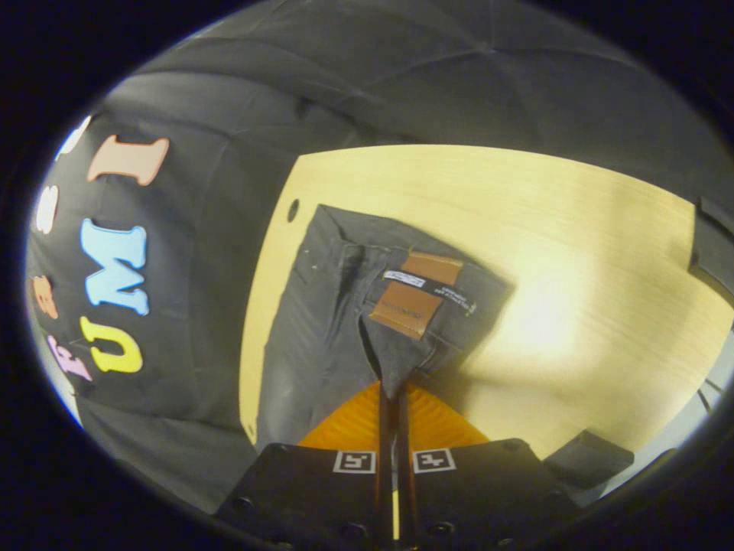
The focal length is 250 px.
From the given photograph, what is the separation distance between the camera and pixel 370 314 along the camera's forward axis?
0.17 meters

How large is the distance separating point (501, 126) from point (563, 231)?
522mm

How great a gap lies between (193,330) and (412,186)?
0.91 metres

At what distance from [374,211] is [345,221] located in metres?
0.05

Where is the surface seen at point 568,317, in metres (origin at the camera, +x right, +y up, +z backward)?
(0.119, -0.025, -0.112)

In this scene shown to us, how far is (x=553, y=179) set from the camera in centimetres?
12.8

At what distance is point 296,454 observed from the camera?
6.0 cm

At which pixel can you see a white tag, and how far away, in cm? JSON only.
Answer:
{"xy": [404, 278], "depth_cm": 17.6}

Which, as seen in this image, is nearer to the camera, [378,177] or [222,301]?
[378,177]

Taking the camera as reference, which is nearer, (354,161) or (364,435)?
(364,435)

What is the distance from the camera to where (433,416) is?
0.292 ft

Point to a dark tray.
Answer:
(723, 256)

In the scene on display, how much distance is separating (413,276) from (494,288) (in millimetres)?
56

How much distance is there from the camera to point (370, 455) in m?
0.06

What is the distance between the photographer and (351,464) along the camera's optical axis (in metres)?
0.06

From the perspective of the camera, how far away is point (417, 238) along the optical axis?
0.713 ft

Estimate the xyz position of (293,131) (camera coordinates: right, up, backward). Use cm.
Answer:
(-24.0, 52.4, -65.6)

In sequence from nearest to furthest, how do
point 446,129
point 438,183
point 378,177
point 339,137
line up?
point 438,183, point 378,177, point 446,129, point 339,137

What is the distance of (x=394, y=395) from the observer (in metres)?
0.12
